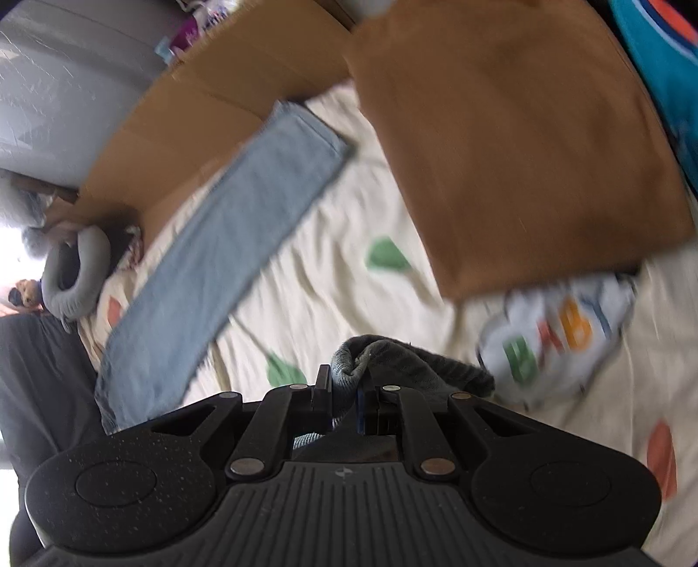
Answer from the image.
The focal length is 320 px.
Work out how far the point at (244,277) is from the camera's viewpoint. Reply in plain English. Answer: Along the camera's viewing axis, the point at (244,277) is 47.1 centimeters out.
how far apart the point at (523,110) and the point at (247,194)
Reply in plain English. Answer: In the real scene, the point at (523,110) and the point at (247,194) are separated by 42.8 centimeters, point to point.
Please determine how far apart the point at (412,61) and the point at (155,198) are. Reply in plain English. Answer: A string stretched from the point at (412,61) to the point at (155,198) would measure 75.2 centimeters.
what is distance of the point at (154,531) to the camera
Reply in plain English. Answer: Looking through the camera, the point at (154,531) is about 3.6 centimeters away.
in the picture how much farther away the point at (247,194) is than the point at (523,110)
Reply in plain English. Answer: Taking the point at (523,110) as the reference, the point at (247,194) is farther away by 29.9 centimeters.
